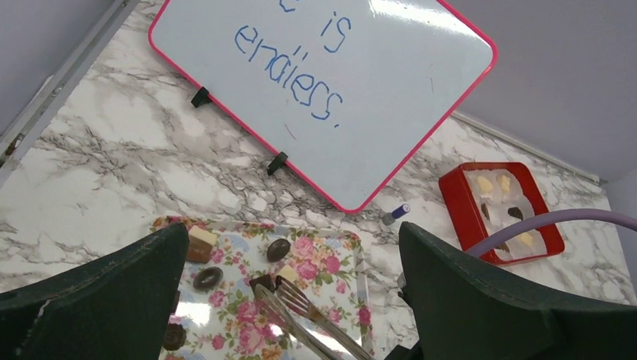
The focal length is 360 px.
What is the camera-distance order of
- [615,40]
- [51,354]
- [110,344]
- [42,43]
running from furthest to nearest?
[615,40]
[42,43]
[110,344]
[51,354]

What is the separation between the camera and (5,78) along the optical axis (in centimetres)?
42.5

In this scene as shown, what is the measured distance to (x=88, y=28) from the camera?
0.560 metres

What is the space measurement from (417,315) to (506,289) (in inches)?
2.02

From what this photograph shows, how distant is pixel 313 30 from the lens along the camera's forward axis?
49.1 cm

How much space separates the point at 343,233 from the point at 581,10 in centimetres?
52.7

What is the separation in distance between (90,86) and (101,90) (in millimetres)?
15

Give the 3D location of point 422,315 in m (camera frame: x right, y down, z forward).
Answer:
(0.035, 0.045, 0.119)

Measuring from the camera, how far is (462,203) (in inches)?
24.49

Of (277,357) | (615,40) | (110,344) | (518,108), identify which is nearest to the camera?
(110,344)

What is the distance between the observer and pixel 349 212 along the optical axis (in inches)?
20.71

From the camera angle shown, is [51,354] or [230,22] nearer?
[51,354]

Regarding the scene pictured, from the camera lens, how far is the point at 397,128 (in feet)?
1.620

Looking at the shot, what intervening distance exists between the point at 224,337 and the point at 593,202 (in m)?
0.885

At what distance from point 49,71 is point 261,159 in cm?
32.9

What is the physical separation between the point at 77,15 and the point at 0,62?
6.40 inches

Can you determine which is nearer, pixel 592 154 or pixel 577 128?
pixel 577 128

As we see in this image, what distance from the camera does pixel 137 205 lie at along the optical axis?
446mm

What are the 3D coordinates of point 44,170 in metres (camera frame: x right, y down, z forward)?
(-0.334, -0.012, 0.421)

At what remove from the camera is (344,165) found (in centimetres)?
51.5

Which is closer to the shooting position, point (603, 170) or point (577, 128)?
point (577, 128)

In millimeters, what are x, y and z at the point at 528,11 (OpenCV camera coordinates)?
(349, -281, 599)

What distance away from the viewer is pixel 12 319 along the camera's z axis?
59 mm
